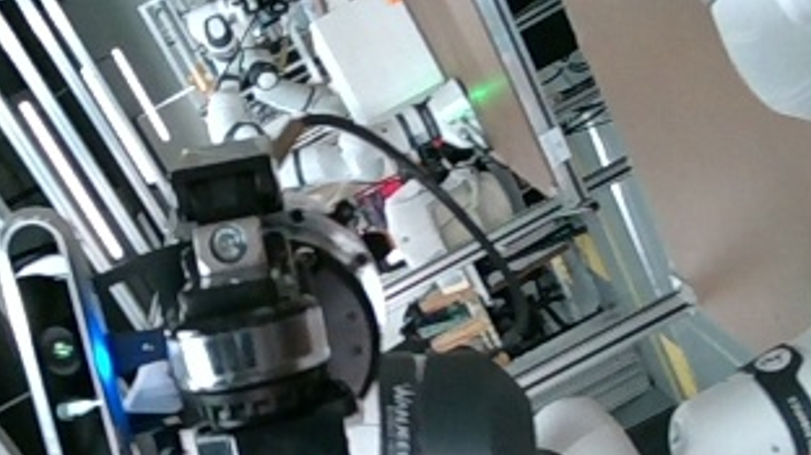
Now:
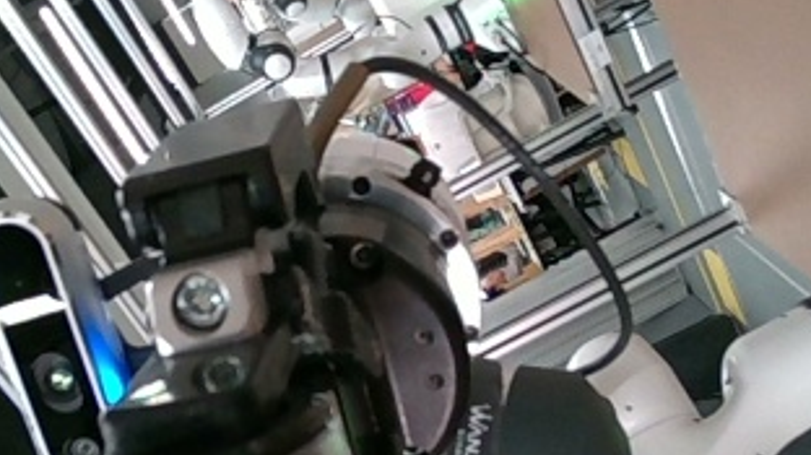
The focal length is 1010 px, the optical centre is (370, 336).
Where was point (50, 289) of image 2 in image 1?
moved
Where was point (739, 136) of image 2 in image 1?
[686, 223]
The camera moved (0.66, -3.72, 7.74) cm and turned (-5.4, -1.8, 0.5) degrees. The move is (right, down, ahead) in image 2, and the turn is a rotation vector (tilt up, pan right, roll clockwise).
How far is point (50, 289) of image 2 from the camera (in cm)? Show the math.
Same point in image 1: it moved, so can't triangulate
Depth: about 19.8 cm
